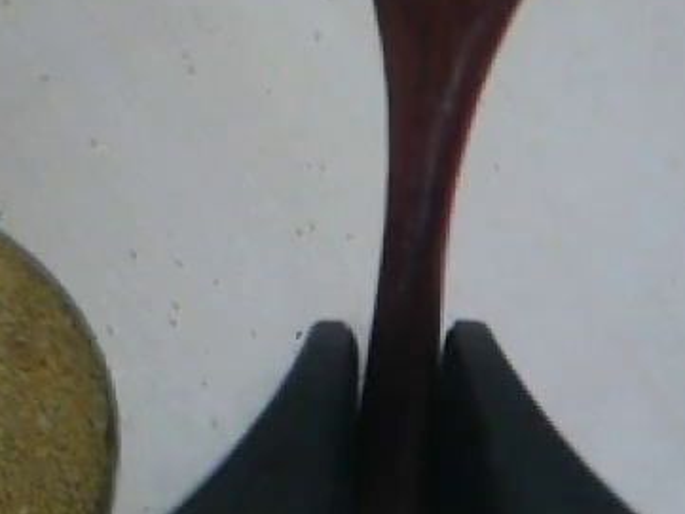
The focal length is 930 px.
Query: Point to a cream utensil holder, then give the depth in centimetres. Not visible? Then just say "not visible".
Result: not visible
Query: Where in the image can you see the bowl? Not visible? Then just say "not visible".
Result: <90, 359>
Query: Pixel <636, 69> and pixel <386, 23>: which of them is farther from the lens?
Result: Pixel <636, 69>
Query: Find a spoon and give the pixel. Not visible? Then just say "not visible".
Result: <437, 19>
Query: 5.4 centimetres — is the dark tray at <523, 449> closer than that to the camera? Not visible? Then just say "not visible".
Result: not visible
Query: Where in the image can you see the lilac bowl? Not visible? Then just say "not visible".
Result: not visible
